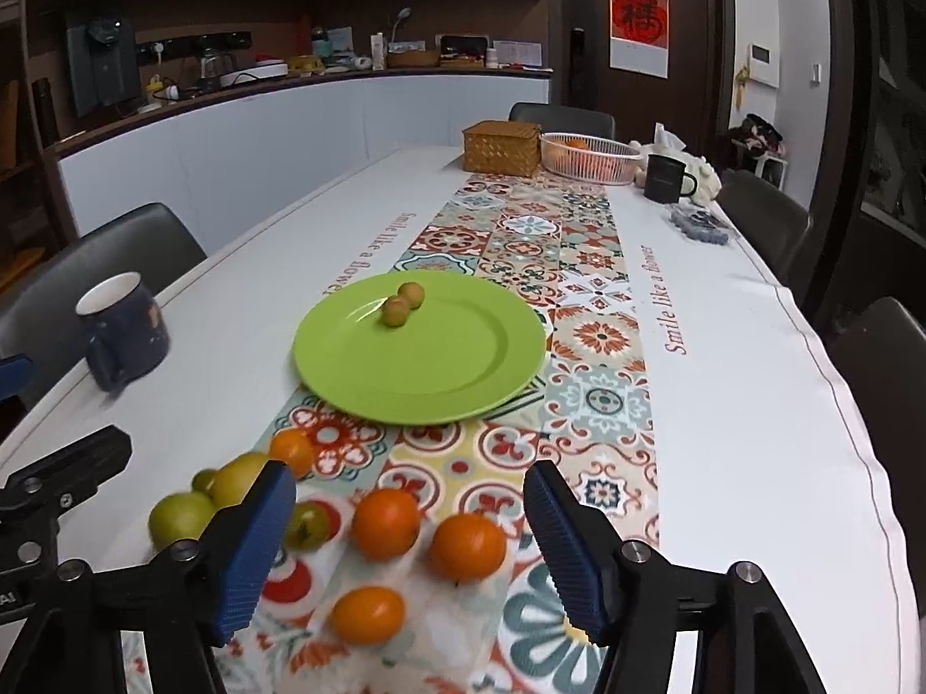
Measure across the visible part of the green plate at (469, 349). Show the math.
Actual size: about 21.5 cm
Edges: (293, 350), (545, 346)
Size in pixels = sqrt((545 - 293)^2 + (350 - 346)^2) = 252 px
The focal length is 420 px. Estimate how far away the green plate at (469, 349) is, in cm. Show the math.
Depth = focal length * actual size / size in pixels = 420 * 21.5 / 252 = 35.8 cm
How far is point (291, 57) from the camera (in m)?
1.808
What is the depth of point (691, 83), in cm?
154.9
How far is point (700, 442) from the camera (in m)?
0.272
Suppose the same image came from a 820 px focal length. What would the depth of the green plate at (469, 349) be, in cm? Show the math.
Depth = focal length * actual size / size in pixels = 820 * 21.5 / 252 = 70.0 cm
